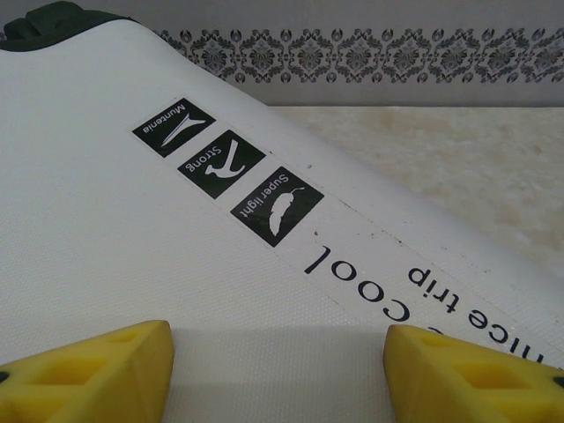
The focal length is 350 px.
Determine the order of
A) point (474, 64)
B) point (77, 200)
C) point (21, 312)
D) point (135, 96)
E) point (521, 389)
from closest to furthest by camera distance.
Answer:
point (521, 389), point (21, 312), point (77, 200), point (135, 96), point (474, 64)

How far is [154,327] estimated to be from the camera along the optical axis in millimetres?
85

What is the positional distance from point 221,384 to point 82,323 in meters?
0.048

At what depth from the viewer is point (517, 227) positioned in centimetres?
36.8

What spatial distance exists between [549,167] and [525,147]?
3.8 cm

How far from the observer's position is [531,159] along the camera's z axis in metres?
0.424

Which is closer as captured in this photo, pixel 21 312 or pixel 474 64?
pixel 21 312

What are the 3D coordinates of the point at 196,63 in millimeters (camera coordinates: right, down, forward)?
(-101, -191, 436)

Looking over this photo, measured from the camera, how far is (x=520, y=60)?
43.1cm

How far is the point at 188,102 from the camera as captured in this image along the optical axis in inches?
6.02

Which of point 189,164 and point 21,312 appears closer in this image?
point 21,312

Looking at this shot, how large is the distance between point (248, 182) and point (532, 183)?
0.412 meters

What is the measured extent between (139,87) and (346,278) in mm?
124

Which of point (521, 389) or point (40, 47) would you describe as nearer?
point (521, 389)

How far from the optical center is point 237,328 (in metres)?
0.107

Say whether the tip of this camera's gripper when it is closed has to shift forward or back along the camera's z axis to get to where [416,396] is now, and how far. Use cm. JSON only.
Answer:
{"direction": "back", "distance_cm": 1.9}

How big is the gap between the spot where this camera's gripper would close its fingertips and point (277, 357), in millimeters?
12

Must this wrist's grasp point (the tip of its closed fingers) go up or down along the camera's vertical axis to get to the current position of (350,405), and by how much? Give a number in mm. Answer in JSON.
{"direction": "down", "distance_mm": 19}

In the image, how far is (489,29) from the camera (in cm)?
40.1

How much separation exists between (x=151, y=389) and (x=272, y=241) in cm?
6.0

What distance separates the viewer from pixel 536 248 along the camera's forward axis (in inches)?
13.94

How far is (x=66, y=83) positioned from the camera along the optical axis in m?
0.159

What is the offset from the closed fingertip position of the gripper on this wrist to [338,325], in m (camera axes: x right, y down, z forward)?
(0.019, 0.000, 0.014)

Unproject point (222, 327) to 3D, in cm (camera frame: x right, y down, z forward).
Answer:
(-1.7, 3.5, 10.7)

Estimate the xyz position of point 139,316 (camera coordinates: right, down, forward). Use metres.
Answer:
(-0.043, 0.032, 0.108)

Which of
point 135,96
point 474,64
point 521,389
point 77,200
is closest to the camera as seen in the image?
point 521,389

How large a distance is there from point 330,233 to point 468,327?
54 millimetres
